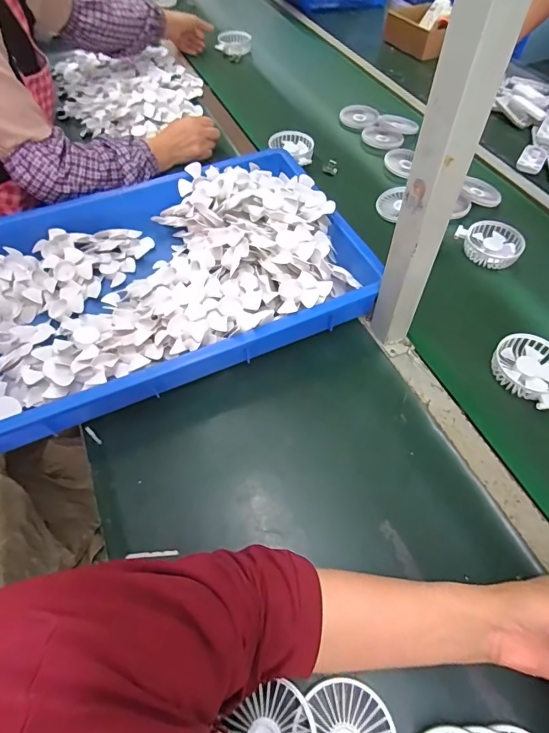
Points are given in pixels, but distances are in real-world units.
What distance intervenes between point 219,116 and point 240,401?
28.65 inches

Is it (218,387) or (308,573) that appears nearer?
(308,573)

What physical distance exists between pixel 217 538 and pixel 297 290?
1.012 ft

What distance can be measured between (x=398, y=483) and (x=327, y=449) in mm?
91

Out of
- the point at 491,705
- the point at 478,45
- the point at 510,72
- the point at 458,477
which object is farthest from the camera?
the point at 510,72

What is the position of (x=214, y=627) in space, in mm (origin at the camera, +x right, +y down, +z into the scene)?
(-37, 162, 273)

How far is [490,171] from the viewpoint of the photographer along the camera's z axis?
31.38 inches

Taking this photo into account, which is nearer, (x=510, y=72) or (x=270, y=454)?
(x=270, y=454)

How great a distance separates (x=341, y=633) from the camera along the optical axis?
36.2 cm

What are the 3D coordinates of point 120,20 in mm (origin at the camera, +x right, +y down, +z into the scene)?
(-343, -771, 916)

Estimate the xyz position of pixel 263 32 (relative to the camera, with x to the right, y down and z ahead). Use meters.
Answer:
(-0.033, -0.997, 1.218)

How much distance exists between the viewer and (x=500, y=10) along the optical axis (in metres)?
0.278

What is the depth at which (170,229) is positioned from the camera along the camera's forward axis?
2.344 feet

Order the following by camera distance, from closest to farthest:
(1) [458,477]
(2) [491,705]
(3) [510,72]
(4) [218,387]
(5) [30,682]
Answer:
(5) [30,682]
(2) [491,705]
(1) [458,477]
(4) [218,387]
(3) [510,72]

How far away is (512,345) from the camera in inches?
22.66

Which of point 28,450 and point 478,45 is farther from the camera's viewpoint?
point 28,450

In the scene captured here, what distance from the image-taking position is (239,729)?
14.70 inches

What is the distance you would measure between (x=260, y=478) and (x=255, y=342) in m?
0.164

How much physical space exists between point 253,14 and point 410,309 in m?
1.307

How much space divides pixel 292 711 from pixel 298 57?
1357mm

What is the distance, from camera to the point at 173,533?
18.74 inches

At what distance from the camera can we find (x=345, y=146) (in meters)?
0.878

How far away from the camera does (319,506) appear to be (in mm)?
493
